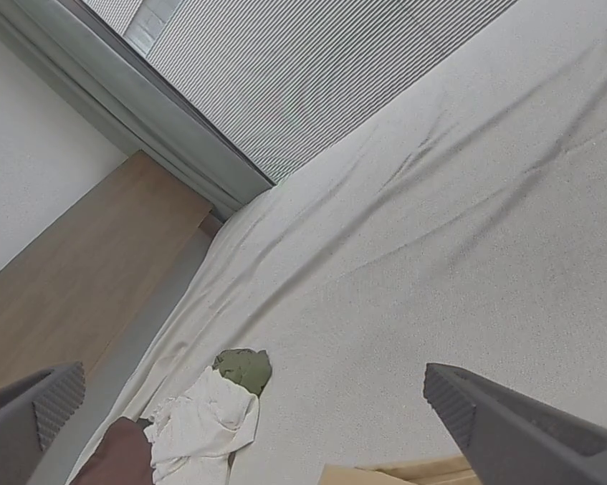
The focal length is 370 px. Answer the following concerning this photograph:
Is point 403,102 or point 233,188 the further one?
point 233,188

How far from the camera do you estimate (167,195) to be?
4.514 ft

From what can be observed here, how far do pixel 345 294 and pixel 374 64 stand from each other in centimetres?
85.7

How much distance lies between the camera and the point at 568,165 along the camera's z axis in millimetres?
361

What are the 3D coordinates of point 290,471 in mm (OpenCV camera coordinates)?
(-8, 250, 383)

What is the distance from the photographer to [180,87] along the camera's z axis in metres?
1.31

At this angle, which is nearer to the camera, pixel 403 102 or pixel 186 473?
pixel 186 473

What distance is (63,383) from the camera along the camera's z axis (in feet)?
0.26

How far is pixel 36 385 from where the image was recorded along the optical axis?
71 mm

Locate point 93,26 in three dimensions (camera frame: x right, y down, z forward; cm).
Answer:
(-80.2, -82.1, 113.7)

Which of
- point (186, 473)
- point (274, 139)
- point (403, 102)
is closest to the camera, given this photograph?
point (186, 473)

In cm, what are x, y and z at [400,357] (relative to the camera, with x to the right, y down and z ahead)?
(10.3, 12.1, 38.9)

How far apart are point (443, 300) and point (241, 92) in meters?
1.12

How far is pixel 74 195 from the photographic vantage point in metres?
1.17

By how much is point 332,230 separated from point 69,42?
46.89 inches

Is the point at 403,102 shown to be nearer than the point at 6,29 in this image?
Yes

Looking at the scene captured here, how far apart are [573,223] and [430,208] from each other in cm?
22.0

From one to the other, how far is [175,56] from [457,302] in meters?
1.30

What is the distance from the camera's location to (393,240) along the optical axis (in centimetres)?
54.1

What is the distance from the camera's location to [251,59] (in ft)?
3.87

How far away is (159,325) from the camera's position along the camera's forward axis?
116.1cm

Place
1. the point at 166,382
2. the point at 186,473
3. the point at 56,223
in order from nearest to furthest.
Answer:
the point at 186,473 → the point at 166,382 → the point at 56,223

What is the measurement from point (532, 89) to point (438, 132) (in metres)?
0.19
